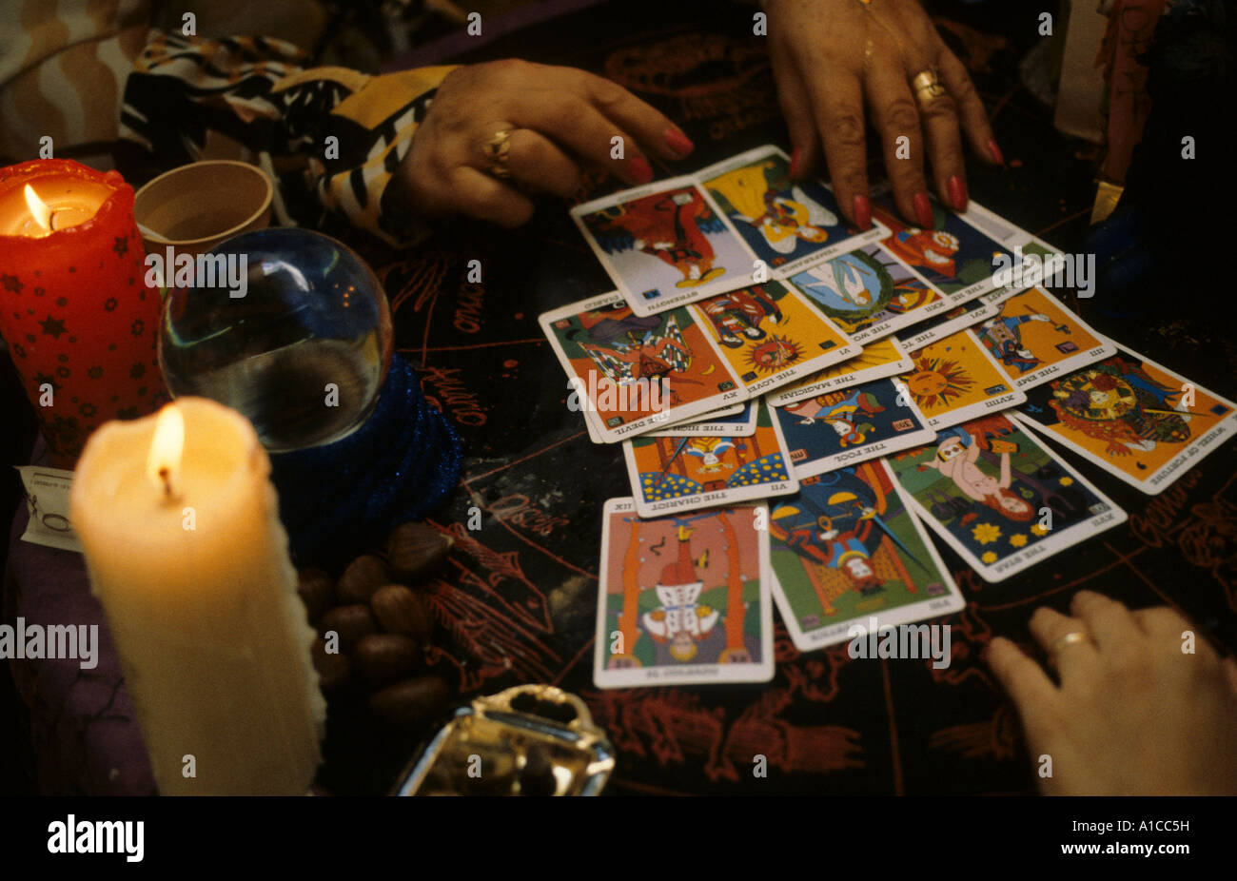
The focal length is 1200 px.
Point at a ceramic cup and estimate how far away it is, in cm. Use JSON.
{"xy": [202, 205], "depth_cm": 62.6}
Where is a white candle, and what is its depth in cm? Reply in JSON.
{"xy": [201, 597], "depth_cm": 40.9}
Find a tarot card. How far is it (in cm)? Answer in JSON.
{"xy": [1000, 495], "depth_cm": 55.7}
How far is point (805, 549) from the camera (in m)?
0.54
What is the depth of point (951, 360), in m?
0.62
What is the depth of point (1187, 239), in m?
0.59
